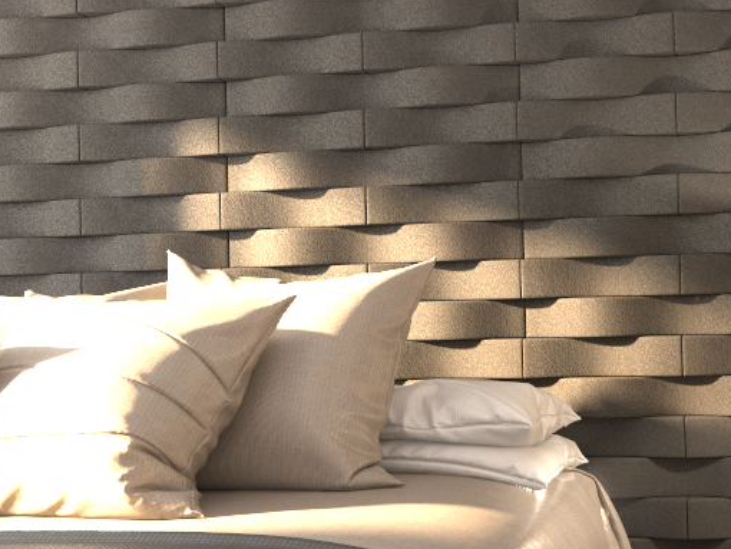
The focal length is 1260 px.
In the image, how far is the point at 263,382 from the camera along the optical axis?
102 inches

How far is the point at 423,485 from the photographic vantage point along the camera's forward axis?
2575 mm

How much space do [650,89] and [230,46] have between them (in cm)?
111

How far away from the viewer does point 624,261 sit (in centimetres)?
308

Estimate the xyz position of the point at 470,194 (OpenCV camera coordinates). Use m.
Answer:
(0.27, -0.20, 3.21)

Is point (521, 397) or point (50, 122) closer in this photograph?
point (521, 397)

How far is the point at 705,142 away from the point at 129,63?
5.12 ft

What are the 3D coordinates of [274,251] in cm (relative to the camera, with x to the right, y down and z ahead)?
(-23, -6, 335)

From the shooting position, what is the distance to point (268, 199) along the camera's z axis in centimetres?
339

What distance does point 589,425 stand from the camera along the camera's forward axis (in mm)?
3106

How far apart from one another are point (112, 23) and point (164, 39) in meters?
0.17

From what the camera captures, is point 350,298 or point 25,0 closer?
point 350,298

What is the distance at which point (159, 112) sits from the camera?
136 inches

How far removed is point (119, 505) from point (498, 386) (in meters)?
0.93

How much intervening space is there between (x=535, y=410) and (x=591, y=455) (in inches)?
14.7

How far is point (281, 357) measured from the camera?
8.55ft

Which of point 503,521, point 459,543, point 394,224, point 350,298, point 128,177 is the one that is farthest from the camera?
point 128,177

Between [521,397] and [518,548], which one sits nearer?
[518,548]

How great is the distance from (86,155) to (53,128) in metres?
0.13

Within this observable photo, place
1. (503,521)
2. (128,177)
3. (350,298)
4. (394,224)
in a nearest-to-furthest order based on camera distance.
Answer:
(503,521)
(350,298)
(394,224)
(128,177)

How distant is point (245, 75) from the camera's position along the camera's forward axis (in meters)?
3.40

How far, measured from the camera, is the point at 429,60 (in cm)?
326

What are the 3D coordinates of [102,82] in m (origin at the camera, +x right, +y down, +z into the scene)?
(-0.69, -0.51, 3.53)
